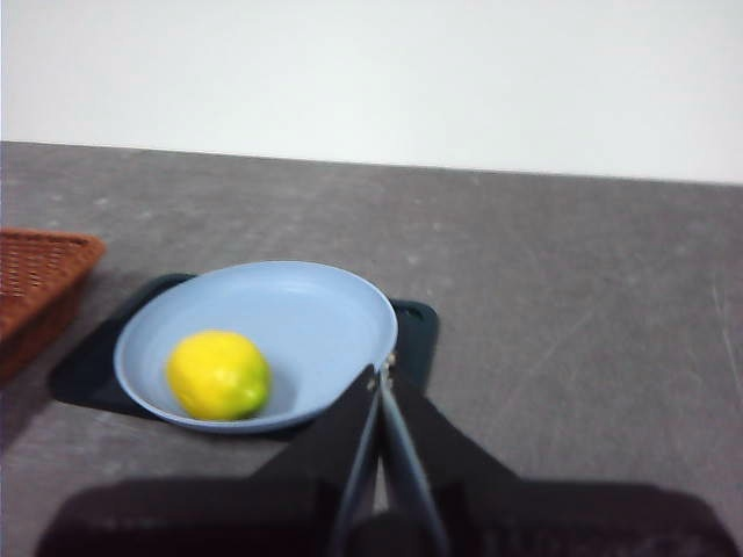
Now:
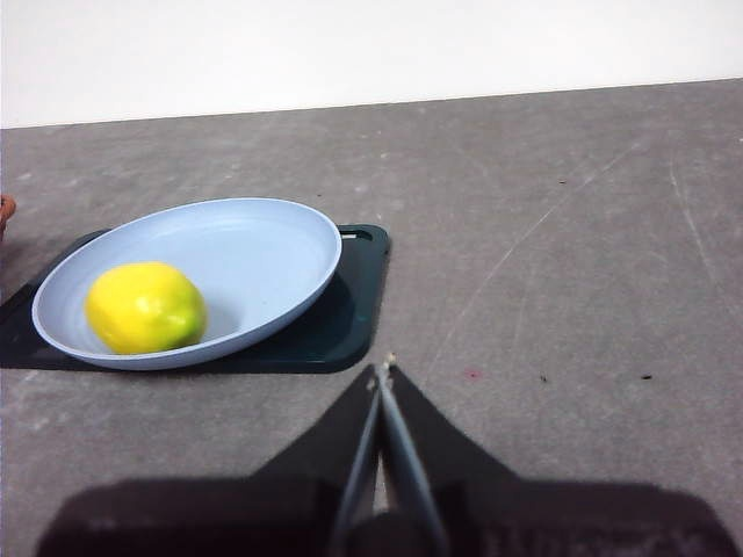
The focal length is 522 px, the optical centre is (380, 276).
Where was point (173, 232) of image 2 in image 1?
[240, 288]
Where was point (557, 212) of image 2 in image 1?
[600, 314]
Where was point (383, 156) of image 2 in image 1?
[436, 226]
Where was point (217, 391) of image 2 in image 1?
hidden
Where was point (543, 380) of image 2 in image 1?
hidden
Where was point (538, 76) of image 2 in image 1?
[591, 160]
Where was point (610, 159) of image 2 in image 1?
[655, 261]
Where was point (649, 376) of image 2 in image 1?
hidden
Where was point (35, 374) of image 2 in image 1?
[108, 416]
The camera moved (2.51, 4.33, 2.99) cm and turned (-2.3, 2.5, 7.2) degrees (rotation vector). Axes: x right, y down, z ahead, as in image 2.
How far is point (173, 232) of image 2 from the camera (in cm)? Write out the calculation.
Match in image 1: (240, 288)
Lens distortion: small
Without the rotation = (240, 288) rotated by (2.3, -2.5, -7.2) degrees = (217, 286)
Shift in y = 286 - 232 = 54 px
Pixels from centre = 286 - 276 = 10 px
Depth = (focal length * move down - pixels from centre * move ahead) / shift = (522 * 4.33 - 10 * 2.99) / 54 = (2260.26 - 29.9) / 54 = 2230.36 / 54 = 41.3 cm
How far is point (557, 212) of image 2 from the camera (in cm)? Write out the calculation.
Match in image 1: (600, 314)
Lens distortion: small
Without the rotation = (600, 314) rotated by (2.3, -2.5, -7.2) degrees = (575, 267)
Shift in y = 267 - 212 = 55 px
Pixels from centre = 267 - 276 = -9 px
Depth = (focal length * move down - pixels from centre * move ahead) / shift = (522 * 4.33 - (-9) * 2.99) / 55 = (2260.26 - (-26.91)) / 55 = 2287.17 / 55 = 41.6 cm
